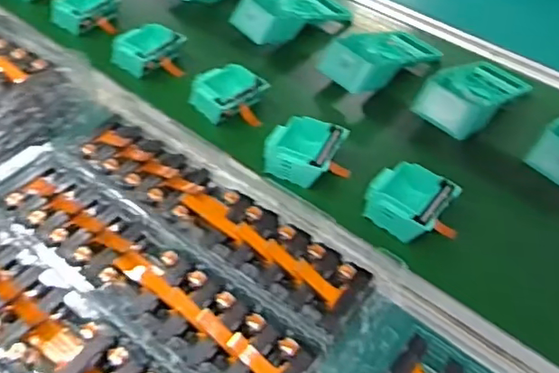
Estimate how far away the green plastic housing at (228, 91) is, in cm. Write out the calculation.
Endpoints: (190, 88), (268, 88)
Real size ≈ 10.0 cm
Apparent size = 268 - 190 = 78 px
Focal length ≈ 560 px
Distance from the camera = focal length · real size / apparent size = 560 · 10.0 / 78 = 71.8 cm
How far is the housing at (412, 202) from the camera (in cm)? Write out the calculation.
Endpoints: (364, 192), (461, 192)
Real size ≈ 10.3 cm
Apparent size = 461 - 364 = 97 px
Distance from the camera = focal length · real size / apparent size = 560 · 10.3 / 97 = 59.5 cm
